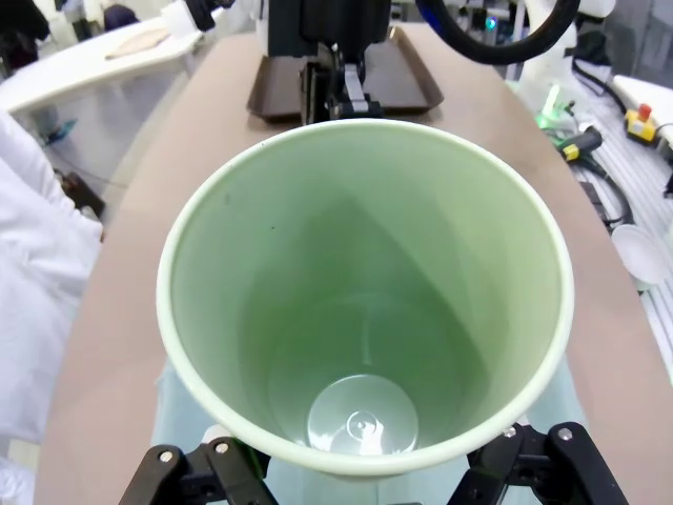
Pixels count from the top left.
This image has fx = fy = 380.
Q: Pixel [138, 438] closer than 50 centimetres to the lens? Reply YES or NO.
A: YES
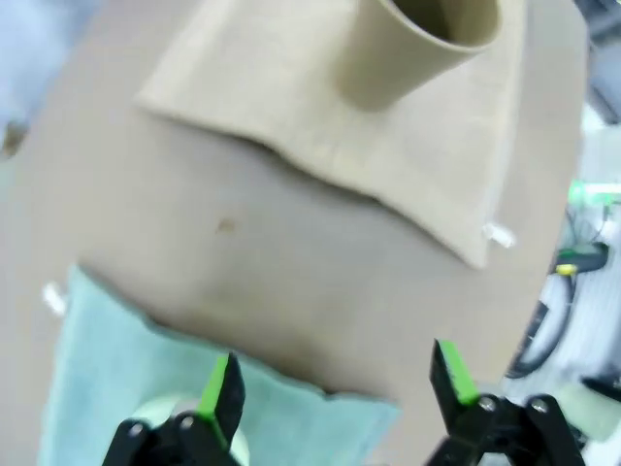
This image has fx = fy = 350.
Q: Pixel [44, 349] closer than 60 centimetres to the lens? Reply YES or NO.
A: YES
